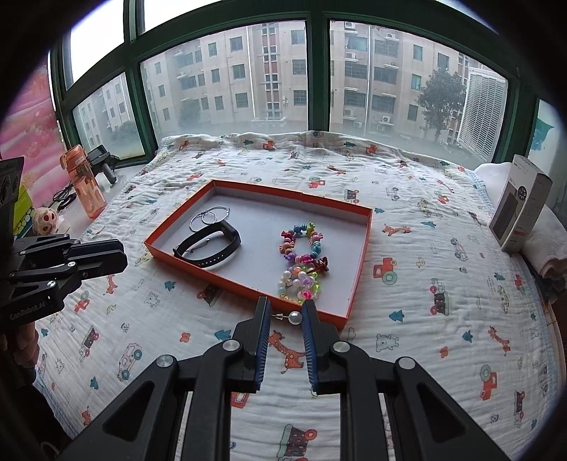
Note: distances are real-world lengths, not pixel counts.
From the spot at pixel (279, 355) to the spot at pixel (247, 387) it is 14.4 cm.
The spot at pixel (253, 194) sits 38.8 cm from the camera.
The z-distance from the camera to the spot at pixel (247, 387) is 6.7 cm.
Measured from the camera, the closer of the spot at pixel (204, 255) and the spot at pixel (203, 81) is the spot at pixel (204, 255).
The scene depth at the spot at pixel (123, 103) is 53.1 cm.
